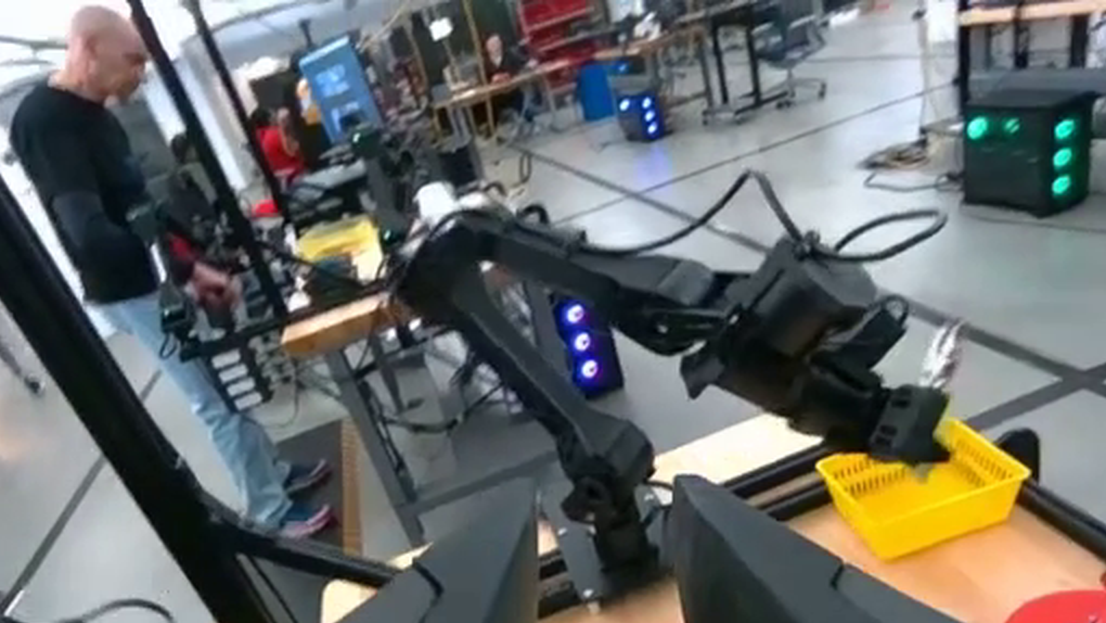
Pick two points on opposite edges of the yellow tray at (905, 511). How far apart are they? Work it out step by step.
True size ≈ 16.1 cm
Edges: (843, 513), (1011, 457)
Apparent size = √((1011 - 843)² + (513 - 457)²) = 177 px
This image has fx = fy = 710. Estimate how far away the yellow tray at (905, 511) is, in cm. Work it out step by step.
Depth = focal length · true size / apparent size = 710 · 16.1 / 177 = 64.6 cm
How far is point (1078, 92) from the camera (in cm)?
292.3
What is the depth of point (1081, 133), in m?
2.988
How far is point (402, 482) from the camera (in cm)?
205.7
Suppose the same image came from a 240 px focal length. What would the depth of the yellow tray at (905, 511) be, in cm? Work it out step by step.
Depth = focal length · true size / apparent size = 240 · 16.1 / 177 = 21.8 cm
